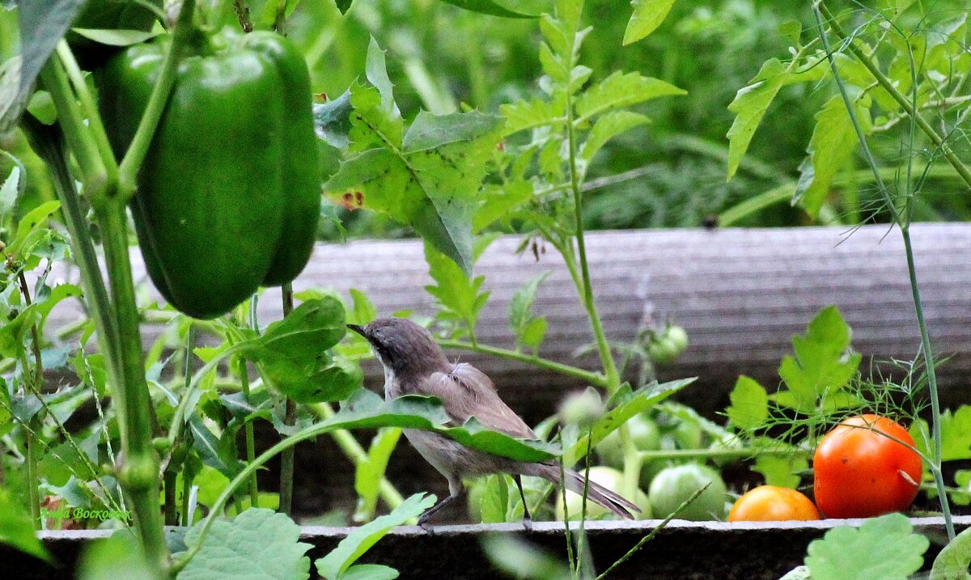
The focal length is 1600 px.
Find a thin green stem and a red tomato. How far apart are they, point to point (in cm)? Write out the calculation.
Thin green stem: pixel (583, 261), depth ≈ 92.8 cm
Red tomato: pixel (865, 468), depth ≈ 78.7 cm
Difference in the image plane ≈ 16.7 cm
Depth difference = 92.8 - 78.7 = 14.1 cm
Straight-line distance = √(difference in the image plane² + depth difference²) = √(16.7² + 14.1²) = 21.9 cm
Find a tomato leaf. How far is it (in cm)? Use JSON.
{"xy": [417, 165], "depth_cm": 76.3}
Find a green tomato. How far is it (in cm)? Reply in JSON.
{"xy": [599, 510], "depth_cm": 89.9}
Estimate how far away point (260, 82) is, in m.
0.614
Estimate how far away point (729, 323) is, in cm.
113.0
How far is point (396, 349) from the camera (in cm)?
103.9
